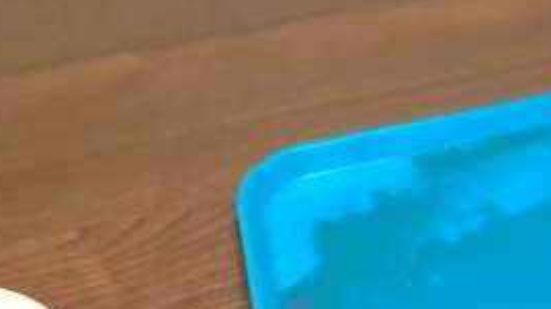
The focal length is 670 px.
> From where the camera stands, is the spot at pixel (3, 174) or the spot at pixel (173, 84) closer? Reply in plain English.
The spot at pixel (3, 174) is the nearer one.
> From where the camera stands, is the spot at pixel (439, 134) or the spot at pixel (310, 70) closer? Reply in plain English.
The spot at pixel (439, 134) is the nearer one.
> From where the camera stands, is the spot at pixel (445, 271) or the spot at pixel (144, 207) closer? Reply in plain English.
The spot at pixel (445, 271) is the nearer one.
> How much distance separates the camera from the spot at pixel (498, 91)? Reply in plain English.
Its depth is about 46.1 cm.
